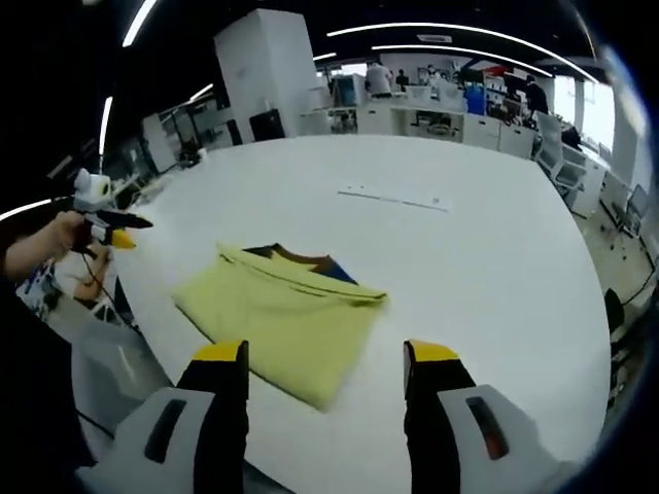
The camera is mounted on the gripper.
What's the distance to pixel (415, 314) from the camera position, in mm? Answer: The depth is 280 mm.
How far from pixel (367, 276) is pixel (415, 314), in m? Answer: I get 0.103 m.
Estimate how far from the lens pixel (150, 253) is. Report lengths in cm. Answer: I'd estimate 55.3 cm.
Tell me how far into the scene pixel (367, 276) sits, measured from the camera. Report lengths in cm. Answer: 35.0 cm or so.
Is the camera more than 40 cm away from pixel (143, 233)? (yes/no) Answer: Yes.
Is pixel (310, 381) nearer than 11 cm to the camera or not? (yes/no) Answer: No.
